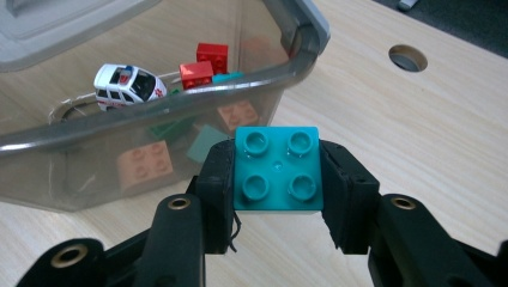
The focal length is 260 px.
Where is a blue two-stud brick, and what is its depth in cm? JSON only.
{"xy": [277, 166], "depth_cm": 9.5}
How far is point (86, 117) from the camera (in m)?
0.115
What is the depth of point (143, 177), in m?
0.197
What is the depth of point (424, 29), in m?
0.366
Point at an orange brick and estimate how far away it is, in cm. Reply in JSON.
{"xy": [143, 164], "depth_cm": 17.8}
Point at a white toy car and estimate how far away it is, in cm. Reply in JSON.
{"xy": [127, 86], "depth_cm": 23.3}
